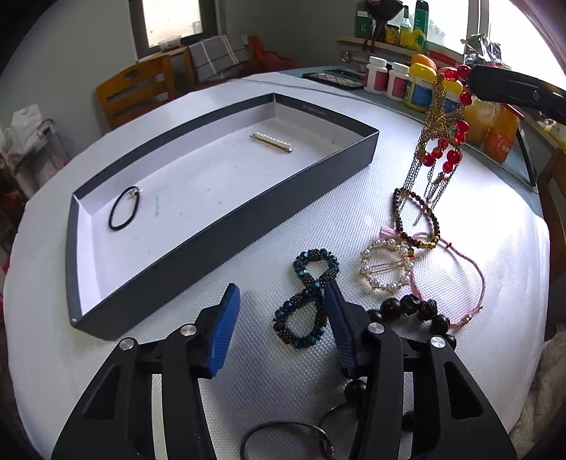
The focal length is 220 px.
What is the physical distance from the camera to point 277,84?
42.0 centimetres

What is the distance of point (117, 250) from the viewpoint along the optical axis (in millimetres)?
154

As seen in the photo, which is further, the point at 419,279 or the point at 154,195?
the point at 154,195

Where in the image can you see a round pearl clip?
(387, 265)

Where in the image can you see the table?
(342, 206)

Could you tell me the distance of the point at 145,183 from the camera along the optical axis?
0.21 meters

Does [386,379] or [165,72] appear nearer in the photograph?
[386,379]

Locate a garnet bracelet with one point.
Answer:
(417, 216)

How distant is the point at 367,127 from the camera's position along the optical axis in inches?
7.48

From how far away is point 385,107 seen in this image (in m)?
0.34

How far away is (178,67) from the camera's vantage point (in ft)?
2.51

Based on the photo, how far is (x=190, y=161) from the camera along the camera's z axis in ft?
0.74

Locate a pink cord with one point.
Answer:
(467, 283)

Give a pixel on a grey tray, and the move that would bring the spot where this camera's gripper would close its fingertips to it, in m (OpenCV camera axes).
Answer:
(198, 255), offset (-0.050, -0.022, -0.008)

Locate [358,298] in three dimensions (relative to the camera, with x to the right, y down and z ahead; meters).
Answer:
(0.048, 0.041, 0.129)

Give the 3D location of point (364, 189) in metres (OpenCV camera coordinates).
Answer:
(0.076, -0.042, 0.191)

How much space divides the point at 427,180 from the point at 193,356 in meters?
0.26

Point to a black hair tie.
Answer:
(124,208)

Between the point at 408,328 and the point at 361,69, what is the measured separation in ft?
2.64

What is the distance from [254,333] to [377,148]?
0.799 feet

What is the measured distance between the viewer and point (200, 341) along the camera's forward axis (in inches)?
2.81

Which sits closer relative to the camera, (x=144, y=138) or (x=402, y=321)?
(x=402, y=321)

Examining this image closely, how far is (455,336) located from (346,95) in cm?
43.8
